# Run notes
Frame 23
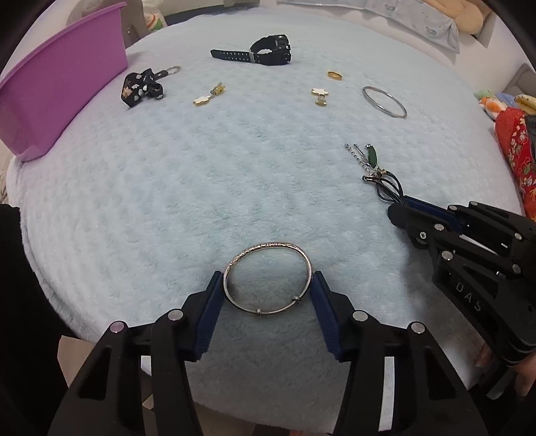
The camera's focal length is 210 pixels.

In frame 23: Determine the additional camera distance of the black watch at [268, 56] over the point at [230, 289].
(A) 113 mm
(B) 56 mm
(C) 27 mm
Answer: A
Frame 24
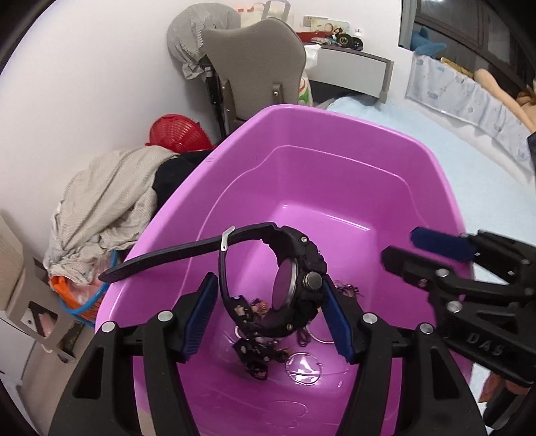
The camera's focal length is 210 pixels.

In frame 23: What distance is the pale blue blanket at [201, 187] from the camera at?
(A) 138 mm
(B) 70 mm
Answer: A
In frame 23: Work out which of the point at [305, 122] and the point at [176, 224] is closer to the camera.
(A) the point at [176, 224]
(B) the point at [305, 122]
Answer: A
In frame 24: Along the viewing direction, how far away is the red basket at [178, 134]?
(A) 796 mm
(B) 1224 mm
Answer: A
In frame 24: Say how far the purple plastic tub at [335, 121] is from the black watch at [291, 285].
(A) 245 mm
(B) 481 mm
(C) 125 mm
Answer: A
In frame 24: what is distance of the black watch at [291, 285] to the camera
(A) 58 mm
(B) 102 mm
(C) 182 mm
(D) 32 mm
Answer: B
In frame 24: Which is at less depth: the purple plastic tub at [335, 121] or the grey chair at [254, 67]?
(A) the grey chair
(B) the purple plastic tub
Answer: B
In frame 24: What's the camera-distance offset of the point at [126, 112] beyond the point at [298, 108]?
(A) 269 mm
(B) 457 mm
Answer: B
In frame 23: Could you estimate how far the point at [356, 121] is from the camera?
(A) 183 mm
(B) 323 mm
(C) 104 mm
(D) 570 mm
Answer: A
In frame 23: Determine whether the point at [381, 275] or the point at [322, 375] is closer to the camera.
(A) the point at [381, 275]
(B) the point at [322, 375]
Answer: B
